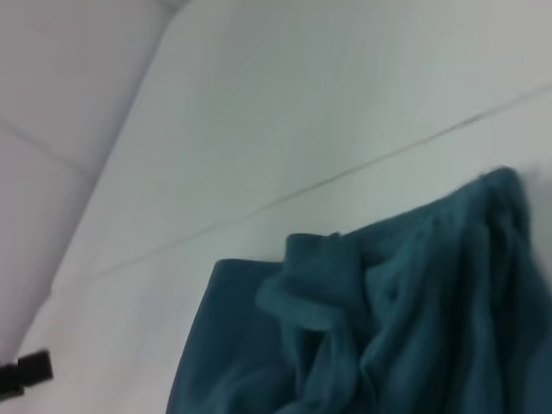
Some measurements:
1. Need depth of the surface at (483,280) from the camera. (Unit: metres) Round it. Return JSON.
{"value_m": 0.31}
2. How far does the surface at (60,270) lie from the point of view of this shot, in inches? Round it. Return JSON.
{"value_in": 37}
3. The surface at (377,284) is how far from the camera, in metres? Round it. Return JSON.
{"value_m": 0.37}
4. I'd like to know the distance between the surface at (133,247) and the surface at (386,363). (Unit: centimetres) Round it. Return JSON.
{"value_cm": 51}
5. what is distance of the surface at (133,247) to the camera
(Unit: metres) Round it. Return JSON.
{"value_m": 0.76}
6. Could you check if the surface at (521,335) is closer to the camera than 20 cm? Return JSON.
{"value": false}
